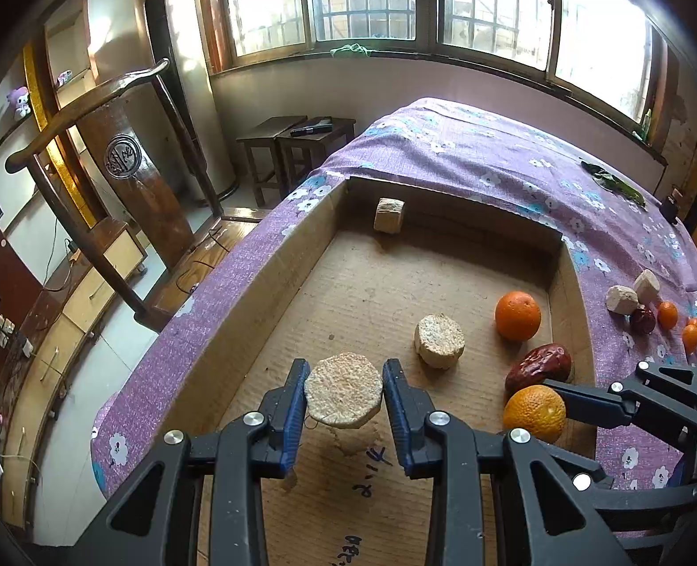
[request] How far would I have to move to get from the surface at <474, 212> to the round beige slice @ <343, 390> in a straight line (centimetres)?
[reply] 18.4
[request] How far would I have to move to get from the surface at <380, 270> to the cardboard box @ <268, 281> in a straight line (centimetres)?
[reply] 8.4
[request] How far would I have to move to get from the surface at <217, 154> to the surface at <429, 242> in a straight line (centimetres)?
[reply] 179.4
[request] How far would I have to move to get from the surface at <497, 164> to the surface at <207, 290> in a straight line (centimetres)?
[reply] 40.7
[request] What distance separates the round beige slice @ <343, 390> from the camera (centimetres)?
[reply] 10.0
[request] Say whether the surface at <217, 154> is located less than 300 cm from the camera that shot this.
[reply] Yes
